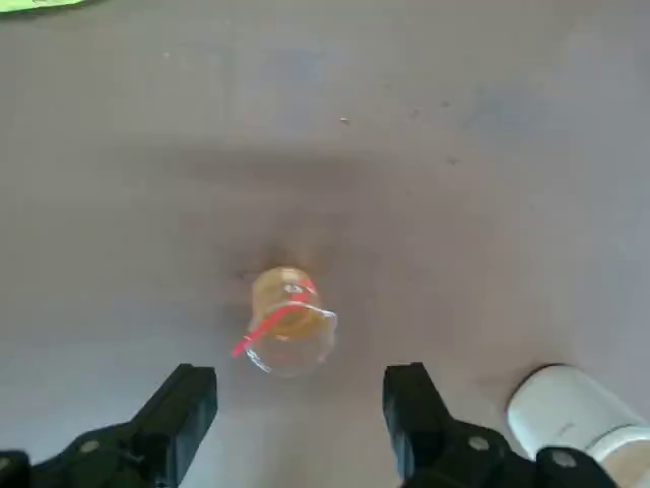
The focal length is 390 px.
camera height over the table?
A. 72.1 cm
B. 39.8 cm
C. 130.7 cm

B

